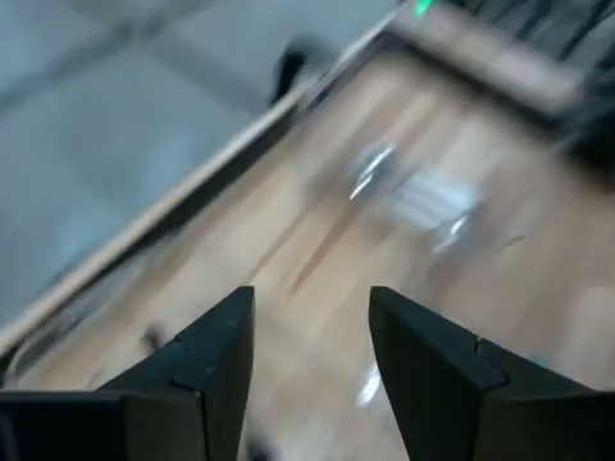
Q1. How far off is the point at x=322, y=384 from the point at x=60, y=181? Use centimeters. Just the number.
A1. 145.2

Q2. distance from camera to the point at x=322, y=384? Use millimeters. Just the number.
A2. 379

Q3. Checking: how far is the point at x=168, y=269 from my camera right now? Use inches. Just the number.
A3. 15.8

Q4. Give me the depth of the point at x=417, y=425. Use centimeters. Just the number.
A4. 8.2

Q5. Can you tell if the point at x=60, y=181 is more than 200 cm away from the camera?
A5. No.

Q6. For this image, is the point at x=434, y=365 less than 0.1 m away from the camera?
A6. Yes.

